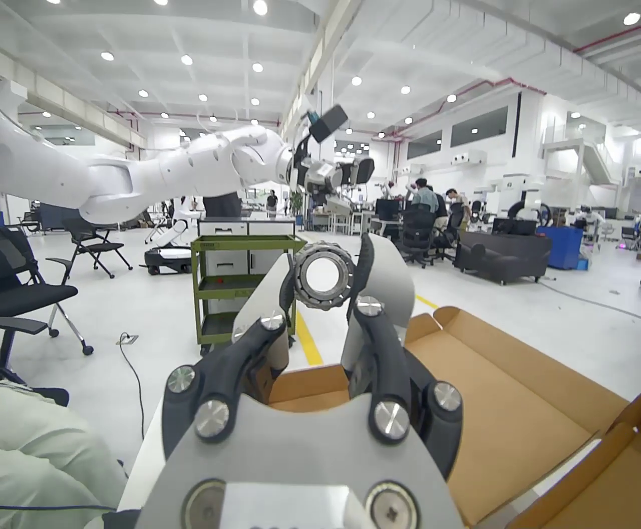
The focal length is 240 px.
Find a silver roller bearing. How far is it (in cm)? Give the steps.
Position in the image: (326, 300)
Edge pixels: (324, 242), (324, 310)
Apparent size = 310 - 242 = 68 px
Physical size ≈ 3.4 cm
Depth = focal length · physical size / apparent size = 240 · 3.4 / 68 = 12.0 cm
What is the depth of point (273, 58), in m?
4.61
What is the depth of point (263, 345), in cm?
8.0
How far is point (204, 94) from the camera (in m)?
5.84
